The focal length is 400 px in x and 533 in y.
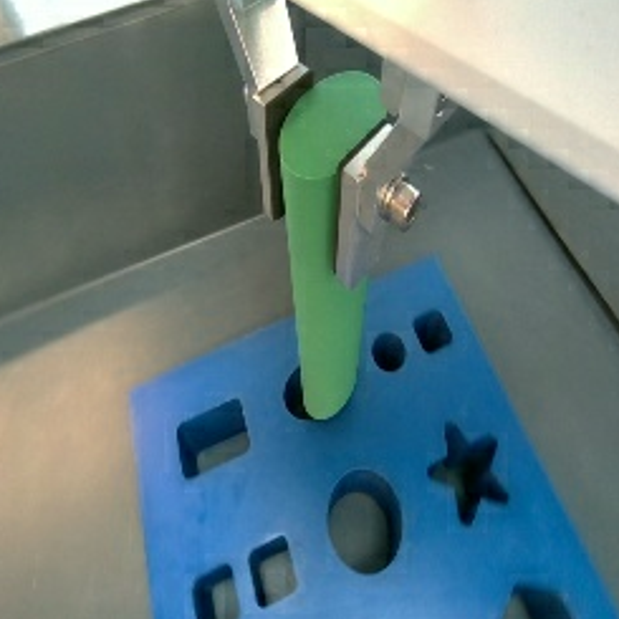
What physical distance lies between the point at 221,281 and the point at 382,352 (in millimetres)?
153

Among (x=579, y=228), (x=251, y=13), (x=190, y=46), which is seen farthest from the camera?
(x=579, y=228)

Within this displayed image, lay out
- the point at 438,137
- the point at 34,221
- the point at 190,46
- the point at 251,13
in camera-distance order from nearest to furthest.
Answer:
the point at 251,13, the point at 190,46, the point at 34,221, the point at 438,137

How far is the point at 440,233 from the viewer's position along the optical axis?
14.42 inches

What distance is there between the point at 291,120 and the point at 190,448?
0.679ft

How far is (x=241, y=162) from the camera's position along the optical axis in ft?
1.13

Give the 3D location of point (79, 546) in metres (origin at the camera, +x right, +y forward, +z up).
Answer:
(-0.160, 0.267, -0.124)

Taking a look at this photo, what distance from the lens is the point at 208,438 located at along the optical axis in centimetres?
27.8

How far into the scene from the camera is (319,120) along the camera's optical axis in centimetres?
12.5

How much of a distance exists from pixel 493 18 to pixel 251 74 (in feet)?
0.25

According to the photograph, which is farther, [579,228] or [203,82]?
[579,228]

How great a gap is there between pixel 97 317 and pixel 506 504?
0.33 m

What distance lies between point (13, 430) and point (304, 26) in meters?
0.33

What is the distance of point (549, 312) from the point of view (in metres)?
0.33

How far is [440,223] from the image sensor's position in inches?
14.62

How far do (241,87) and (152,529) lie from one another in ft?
0.81

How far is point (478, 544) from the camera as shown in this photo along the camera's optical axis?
21.9 centimetres

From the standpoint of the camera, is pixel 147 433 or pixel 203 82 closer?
pixel 147 433

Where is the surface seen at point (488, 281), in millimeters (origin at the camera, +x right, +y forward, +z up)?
(155, 345, 18)

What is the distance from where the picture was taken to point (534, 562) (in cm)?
21.5

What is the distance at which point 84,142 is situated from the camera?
0.29 m

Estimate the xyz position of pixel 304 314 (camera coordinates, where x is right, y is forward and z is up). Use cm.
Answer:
(-0.2, 16.9, -0.2)
